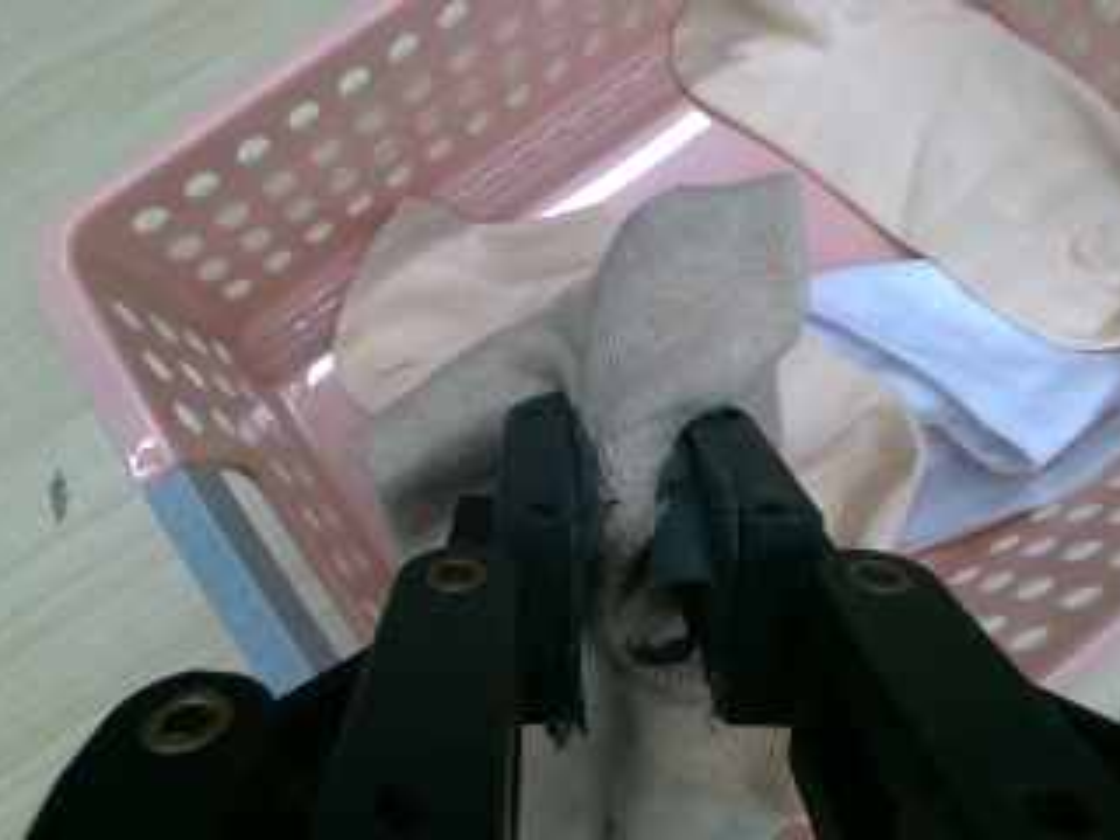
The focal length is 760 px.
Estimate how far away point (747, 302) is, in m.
0.104
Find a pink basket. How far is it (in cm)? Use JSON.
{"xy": [470, 106], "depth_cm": 22.7}
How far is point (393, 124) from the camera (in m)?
0.212
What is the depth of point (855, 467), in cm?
21.5
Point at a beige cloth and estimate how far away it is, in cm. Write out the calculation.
Pixel: (967, 141)
Edge pixels: (890, 232), (1025, 44)
Span in pixels = √((1025 − 890)² + (232 − 44)²) = 231 px
Real span ≈ 7.9 cm
Distance from the camera = focal length × real span ÷ span in pixels = 760 × 7.9 ÷ 231 = 26.0 cm
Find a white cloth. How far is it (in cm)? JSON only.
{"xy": [1034, 411], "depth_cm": 20.5}
